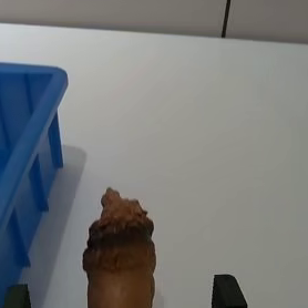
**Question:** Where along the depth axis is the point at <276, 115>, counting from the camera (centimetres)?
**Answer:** 39.8 centimetres.

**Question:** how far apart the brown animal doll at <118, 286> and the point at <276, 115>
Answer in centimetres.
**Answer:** 26.2 centimetres.

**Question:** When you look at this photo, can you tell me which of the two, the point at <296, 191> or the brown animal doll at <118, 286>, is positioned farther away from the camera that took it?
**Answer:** The point at <296, 191>.

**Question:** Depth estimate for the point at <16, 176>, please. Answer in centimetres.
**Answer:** 21.0 centimetres.

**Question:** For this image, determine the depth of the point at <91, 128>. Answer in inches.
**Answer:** 14.6 inches.

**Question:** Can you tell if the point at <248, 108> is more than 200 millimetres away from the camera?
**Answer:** Yes.

